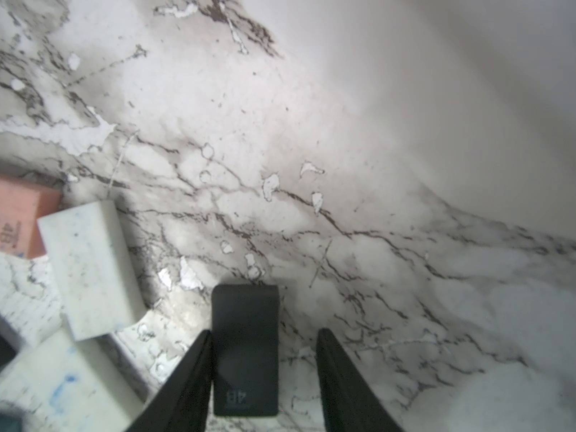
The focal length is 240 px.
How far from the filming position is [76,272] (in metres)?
0.081

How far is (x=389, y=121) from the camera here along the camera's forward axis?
9.3 centimetres

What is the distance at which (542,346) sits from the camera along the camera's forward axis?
10.6cm

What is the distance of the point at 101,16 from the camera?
0.083m

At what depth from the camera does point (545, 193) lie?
100mm

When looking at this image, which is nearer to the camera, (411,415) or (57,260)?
(57,260)

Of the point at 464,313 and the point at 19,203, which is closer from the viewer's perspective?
the point at 19,203

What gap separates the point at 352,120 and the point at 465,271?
0.230ft

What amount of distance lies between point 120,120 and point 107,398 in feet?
0.321

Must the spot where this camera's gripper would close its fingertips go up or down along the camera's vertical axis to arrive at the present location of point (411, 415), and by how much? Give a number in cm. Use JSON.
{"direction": "down", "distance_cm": 2.7}

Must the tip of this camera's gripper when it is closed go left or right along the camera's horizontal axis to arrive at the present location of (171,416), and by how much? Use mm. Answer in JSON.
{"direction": "left", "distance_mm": 20}

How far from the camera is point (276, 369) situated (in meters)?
0.089

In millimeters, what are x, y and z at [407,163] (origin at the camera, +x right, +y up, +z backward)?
(44, 18, -95)

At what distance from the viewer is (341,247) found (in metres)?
0.097

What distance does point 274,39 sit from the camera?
8.8 cm

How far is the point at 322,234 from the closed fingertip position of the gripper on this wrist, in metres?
0.047

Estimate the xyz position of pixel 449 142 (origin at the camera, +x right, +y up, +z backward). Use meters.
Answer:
(0.060, 0.026, -0.096)

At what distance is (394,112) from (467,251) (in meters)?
0.057

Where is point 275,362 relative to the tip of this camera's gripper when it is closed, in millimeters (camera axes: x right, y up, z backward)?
(3, -1, 8)

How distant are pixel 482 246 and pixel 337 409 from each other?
0.255 ft

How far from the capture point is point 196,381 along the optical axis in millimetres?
73

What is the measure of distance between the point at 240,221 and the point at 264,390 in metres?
0.058

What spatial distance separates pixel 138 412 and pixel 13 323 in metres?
0.062

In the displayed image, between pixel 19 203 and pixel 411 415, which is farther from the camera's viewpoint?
pixel 411 415

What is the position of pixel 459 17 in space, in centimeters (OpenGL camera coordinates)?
(6.0, 6.5, -9.0)
